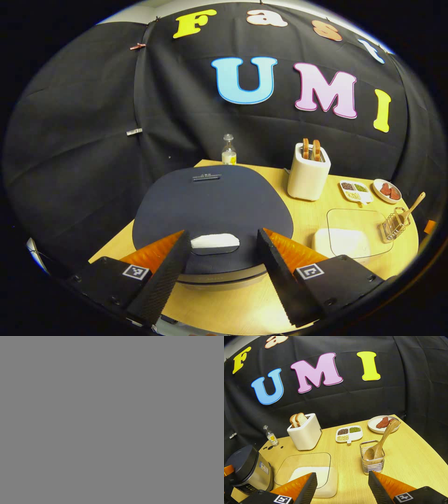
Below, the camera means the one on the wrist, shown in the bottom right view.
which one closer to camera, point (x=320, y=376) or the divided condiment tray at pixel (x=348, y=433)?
The divided condiment tray at pixel (x=348, y=433)
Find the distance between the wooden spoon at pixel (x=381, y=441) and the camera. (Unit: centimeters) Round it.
31 centimeters
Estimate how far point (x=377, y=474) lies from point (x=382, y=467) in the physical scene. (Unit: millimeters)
238 millimeters
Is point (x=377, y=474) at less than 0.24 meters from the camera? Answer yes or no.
Yes
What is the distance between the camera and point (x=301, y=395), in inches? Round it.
30 inches
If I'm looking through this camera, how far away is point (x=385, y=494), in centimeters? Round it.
6 centimeters
